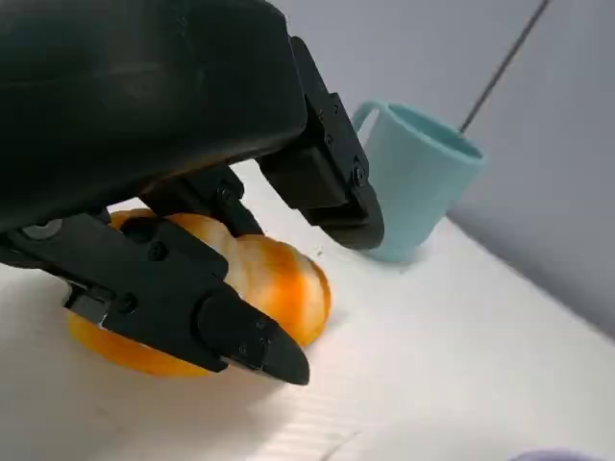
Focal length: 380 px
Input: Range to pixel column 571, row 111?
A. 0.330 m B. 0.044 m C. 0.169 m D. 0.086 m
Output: A.
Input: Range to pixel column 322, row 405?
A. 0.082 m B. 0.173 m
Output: B.
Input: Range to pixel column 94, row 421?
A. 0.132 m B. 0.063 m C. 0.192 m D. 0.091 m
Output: A.
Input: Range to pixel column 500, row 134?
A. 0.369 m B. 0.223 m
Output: A.
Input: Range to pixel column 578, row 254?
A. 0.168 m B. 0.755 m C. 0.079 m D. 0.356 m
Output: D.
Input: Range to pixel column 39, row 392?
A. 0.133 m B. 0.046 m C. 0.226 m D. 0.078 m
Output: A.
